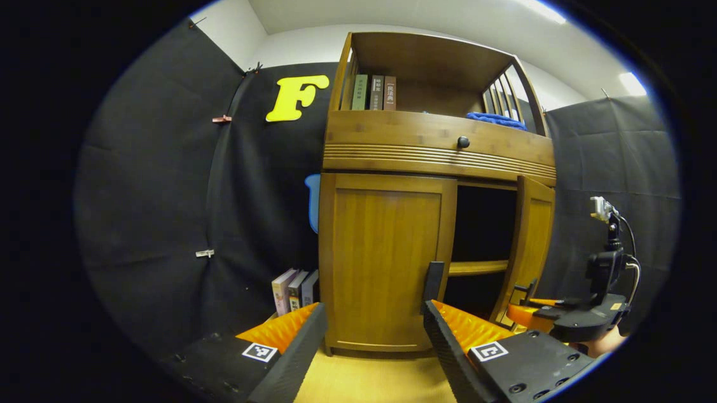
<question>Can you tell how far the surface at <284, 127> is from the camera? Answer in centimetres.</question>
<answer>That's 84.3cm.</answer>
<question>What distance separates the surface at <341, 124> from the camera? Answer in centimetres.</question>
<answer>The depth is 40.8cm.</answer>
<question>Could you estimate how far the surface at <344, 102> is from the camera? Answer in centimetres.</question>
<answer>Looks like 54.4cm.</answer>
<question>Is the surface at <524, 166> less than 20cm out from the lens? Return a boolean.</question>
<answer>False</answer>
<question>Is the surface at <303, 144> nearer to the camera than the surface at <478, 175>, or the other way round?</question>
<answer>The surface at <478, 175> is closer.</answer>
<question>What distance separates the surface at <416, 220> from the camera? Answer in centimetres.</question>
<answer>The depth is 39.6cm.</answer>
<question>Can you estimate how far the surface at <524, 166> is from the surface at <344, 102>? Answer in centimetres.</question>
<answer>Just about 52.5cm.</answer>
